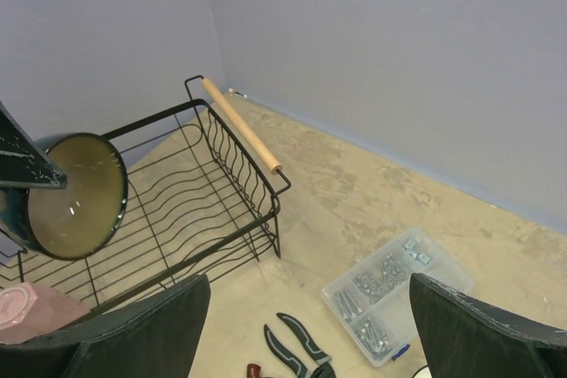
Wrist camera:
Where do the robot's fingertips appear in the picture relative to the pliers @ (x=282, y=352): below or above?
Above.

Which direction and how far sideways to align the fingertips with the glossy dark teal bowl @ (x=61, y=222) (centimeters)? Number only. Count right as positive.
-23

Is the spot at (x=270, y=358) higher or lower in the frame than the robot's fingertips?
Lower.

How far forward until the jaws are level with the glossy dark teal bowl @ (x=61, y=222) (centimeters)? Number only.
14

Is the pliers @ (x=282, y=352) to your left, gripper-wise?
Yes.

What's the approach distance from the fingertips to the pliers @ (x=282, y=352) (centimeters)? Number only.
13

